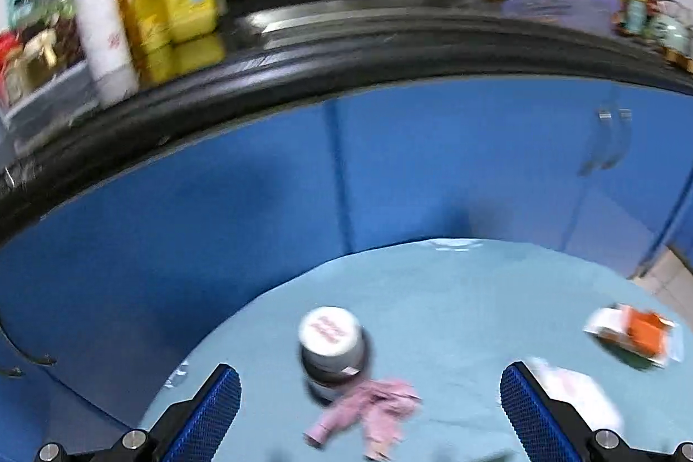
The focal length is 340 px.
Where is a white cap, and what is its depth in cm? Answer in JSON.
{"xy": [329, 332], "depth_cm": 17.9}
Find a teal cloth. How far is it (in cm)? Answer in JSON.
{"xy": [449, 311], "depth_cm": 26.6}
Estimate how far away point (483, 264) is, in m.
0.299
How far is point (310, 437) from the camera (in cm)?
18.3
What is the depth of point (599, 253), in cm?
63.9
